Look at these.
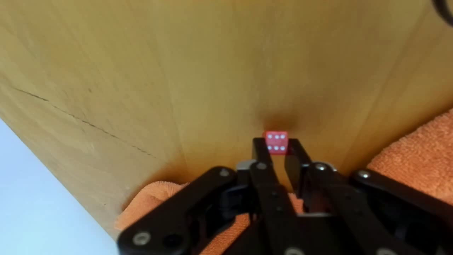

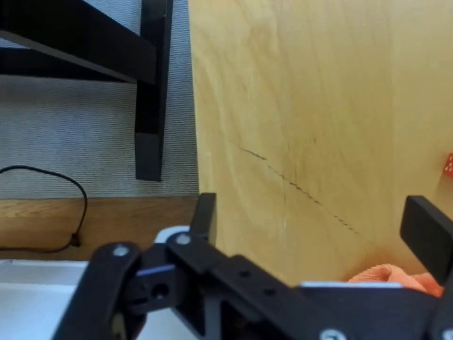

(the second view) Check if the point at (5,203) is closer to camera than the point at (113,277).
Nope.
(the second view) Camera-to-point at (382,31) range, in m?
0.235
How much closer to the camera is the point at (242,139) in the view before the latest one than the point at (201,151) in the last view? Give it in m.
0.080
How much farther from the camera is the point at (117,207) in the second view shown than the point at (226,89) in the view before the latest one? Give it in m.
0.996
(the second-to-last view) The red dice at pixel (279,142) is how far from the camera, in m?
0.168
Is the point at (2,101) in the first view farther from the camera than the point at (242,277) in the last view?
Yep.
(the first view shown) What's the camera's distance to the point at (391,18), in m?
0.118
